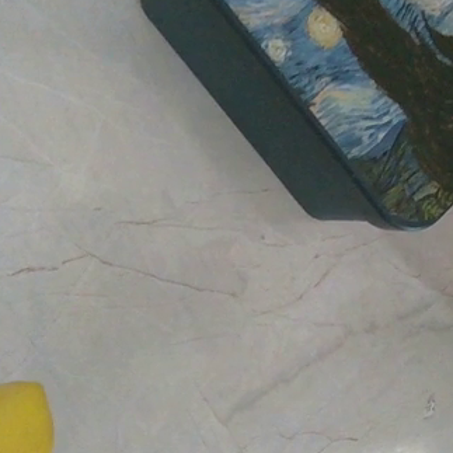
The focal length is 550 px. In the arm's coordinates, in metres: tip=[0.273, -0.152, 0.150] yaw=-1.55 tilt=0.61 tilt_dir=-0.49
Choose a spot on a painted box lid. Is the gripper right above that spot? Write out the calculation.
Painted box lid: pixel (428, 3)
Spot straight below the gripper: (179, 315)
Offset right in the picture ~ 0.064 m
Offset up in the picture ~ 0.102 m
Picture right, in the arm's axes = (cos(yaw), sin(yaw)) = (cos(-1.55), sin(-1.55)) = (0.021, -1.000)
Picture up, in the arm's axes = (-sin(yaw), cos(yaw)) = (1.000, 0.021)
Move = offset right * picture right + offset up * picture up = 0.064 * (0.021, -1.000) + 0.102 * (1.000, 0.021) = (0.103, -0.062) m
Target = tip + move = (0.273, -0.152) + (0.103, -0.062) = (0.376, -0.214) m
Length of the move = sqrt(0.103**2 + (-0.062)**2) = 0.120 m
Lined up (within 0.02 m)? 0.120 >= 0.02, so no
